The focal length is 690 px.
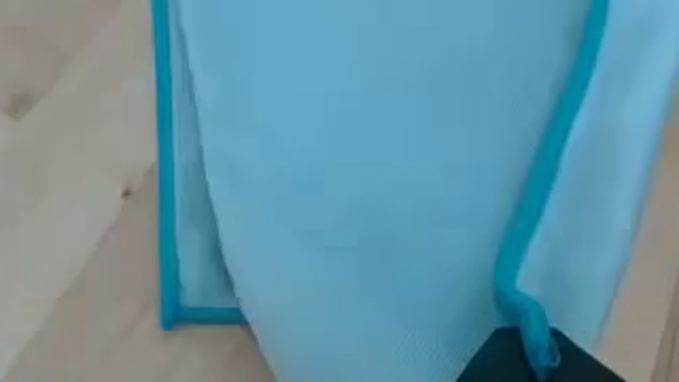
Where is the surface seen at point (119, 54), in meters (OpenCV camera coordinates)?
(-0.086, -0.055, 0.303)

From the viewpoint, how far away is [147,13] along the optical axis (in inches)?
12.30

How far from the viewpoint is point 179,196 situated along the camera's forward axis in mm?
283

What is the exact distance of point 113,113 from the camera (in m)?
0.29

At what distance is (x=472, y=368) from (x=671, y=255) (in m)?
0.28

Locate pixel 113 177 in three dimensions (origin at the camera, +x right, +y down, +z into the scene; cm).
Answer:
(-8.4, -0.5, 28.3)

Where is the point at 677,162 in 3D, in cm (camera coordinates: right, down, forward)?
(18.0, -1.6, 34.4)

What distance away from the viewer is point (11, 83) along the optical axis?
28.9 centimetres

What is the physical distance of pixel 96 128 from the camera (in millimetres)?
289

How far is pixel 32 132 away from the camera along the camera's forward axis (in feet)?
0.93

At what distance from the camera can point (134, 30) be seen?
308mm

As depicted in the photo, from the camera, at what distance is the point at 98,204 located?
278 mm

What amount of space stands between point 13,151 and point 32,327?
0.07m

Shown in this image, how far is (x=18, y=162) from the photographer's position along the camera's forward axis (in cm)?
27.8
